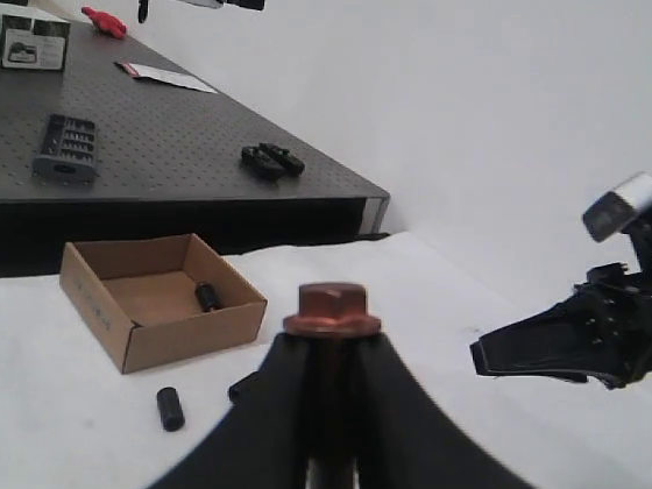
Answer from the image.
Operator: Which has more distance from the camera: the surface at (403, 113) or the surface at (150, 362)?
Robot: the surface at (403, 113)
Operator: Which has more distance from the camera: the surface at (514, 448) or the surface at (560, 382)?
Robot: the surface at (560, 382)
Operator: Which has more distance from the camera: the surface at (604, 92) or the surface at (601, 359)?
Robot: the surface at (604, 92)
